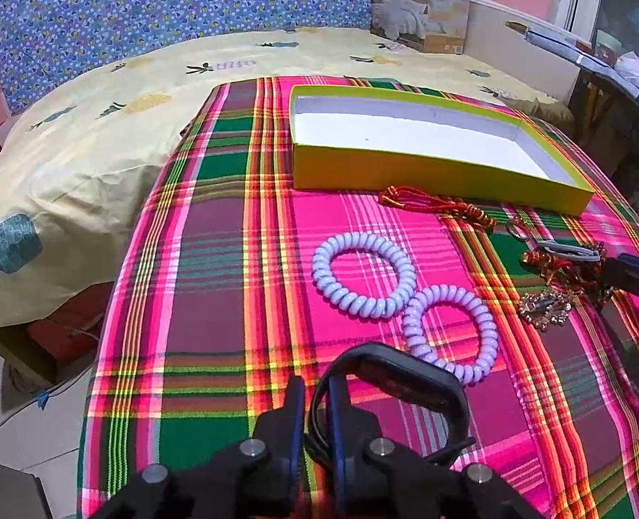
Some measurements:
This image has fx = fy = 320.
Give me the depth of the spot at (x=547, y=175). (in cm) 28.3
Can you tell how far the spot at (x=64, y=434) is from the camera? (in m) 0.470
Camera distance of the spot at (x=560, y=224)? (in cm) 22.4
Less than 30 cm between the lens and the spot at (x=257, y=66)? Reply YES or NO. NO
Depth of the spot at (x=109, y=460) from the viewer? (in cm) 8.9
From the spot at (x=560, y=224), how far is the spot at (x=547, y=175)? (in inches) 3.8
